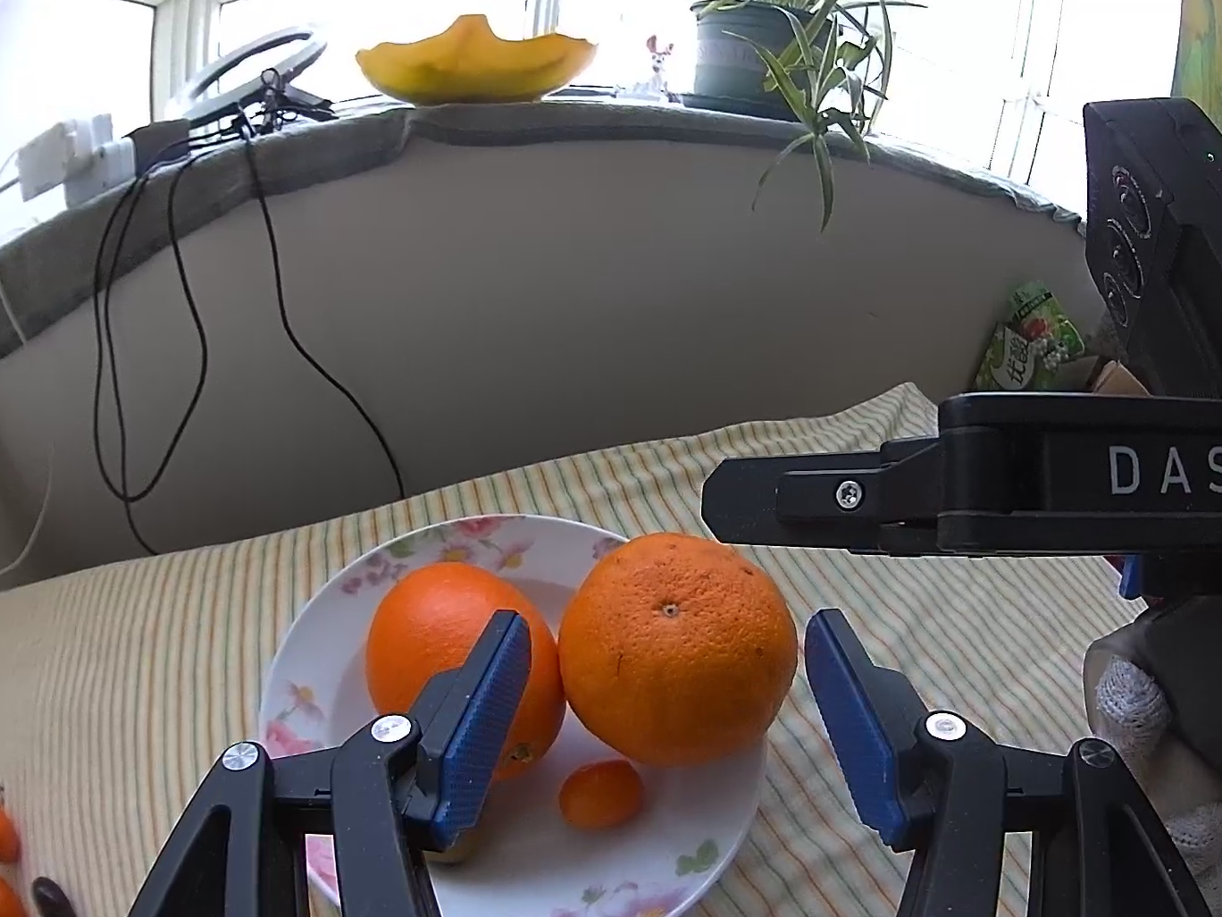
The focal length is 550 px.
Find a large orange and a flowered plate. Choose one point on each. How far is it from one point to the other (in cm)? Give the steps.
Large orange: at (676, 635), depth ~ 14.2 cm
Flowered plate: at (547, 893), depth ~ 13.0 cm
Offset in the image plane ~ 9.4 cm
Depth offset = 14.2 - 13.0 = 1.2 cm
Total distance = sqrt(offset in the image plane**2 + depth offset**2) = sqrt(9.4**2 + 1.2**2) = 9.5 cm
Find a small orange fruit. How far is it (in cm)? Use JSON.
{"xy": [601, 796], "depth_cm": 15.3}
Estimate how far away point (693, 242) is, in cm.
41.7
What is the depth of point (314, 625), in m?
0.176
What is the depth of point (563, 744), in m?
0.183
